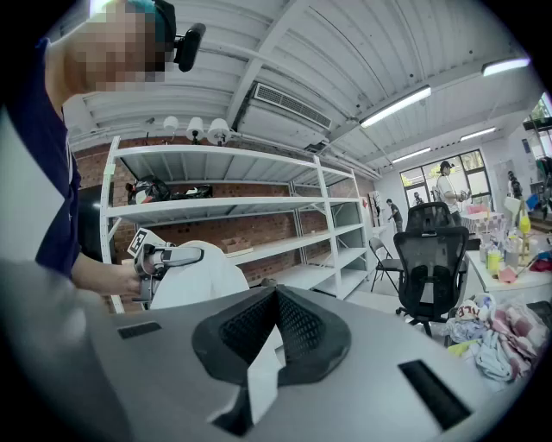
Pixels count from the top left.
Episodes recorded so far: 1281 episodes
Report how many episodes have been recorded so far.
So far, 1281 episodes have been recorded.
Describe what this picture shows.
A fisheye view from a gripper shows a room with white metal shelves along a brick wall, black office chairs, a pile of clothes, a person close by on the left and people in the background.
Estimate the true distance between the spot at pixel x=307, y=178 and the spot at pixel x=276, y=186.
~0.49 m
Report the point-to-point distance between the spot at pixel x=304, y=222 and the garment seen at x=194, y=279.
~1.99 m
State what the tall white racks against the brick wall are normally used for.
They are shelves used for storing and organising items.
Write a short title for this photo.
Workshop seen from a gripper camera
